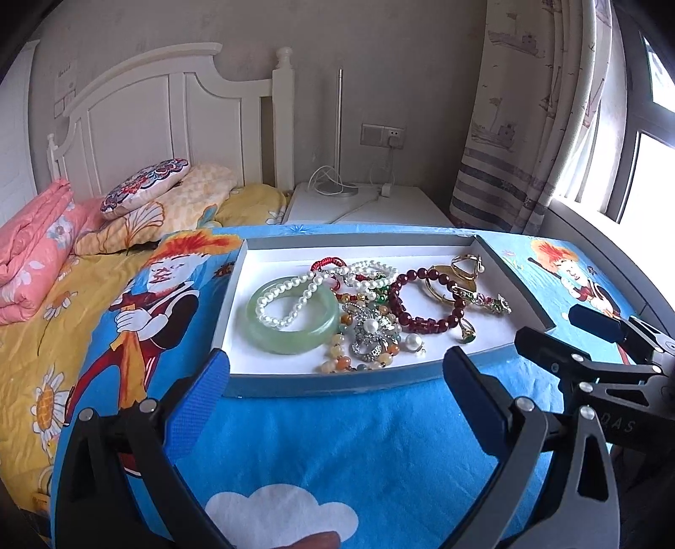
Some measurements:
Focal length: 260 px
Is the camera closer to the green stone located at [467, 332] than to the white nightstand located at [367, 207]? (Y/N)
Y
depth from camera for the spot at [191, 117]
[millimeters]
759
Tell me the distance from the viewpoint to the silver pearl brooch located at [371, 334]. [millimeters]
197
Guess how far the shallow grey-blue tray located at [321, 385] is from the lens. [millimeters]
155
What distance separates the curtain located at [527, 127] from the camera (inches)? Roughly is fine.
21
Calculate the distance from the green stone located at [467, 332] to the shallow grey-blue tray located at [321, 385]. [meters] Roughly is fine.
0.13
